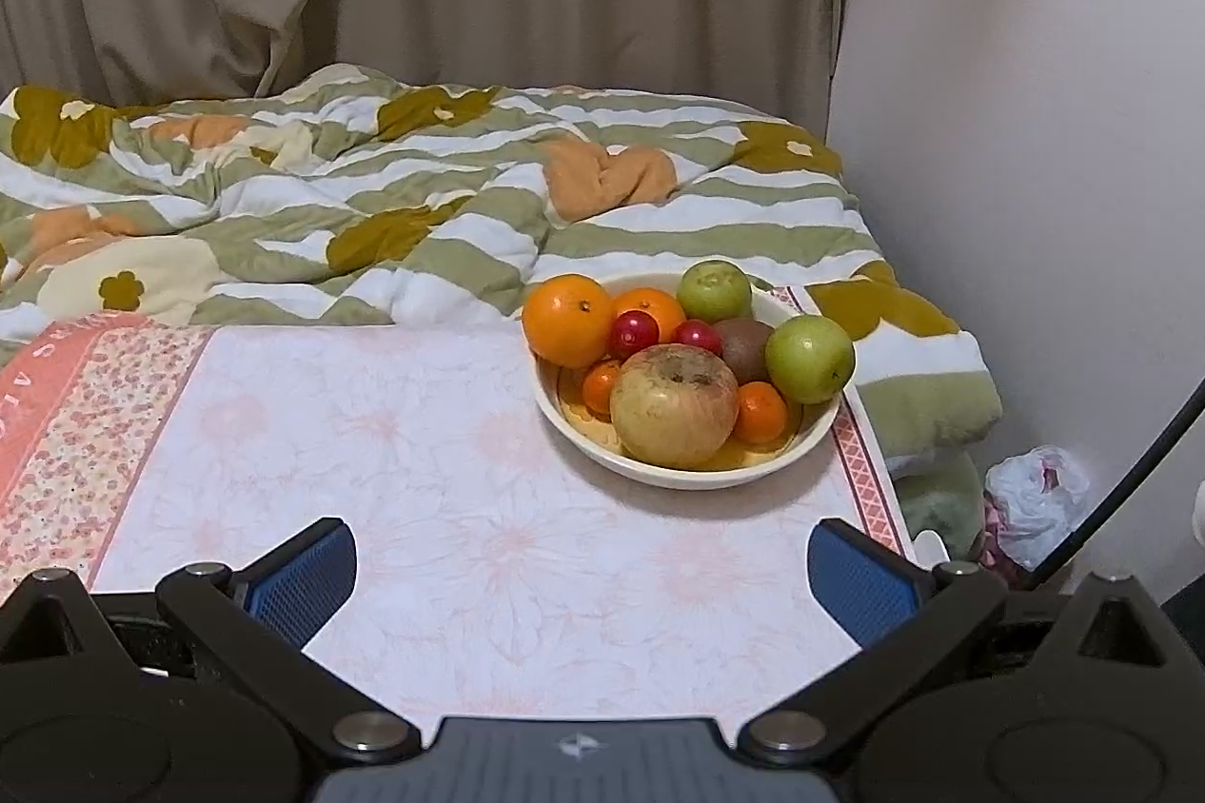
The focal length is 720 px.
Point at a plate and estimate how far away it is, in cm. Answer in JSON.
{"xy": [738, 464], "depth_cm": 41.3}
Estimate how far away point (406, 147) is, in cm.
117.7
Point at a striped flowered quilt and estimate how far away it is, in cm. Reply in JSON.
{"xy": [352, 199], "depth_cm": 104.6}
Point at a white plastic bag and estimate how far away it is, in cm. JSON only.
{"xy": [1039, 491], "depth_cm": 72.3}
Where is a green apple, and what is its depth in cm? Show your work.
Location: (812, 358)
Edge pixels: (778, 327), (841, 389)
Apparent span = sqrt((841 - 778)^2 + (389 - 327)^2) = 88 px
True span ≈ 5.3 cm
Depth = focal length * true span / apparent span = 720 * 5.3 / 88 = 43.4 cm
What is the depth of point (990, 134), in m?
0.861
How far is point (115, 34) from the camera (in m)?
1.209
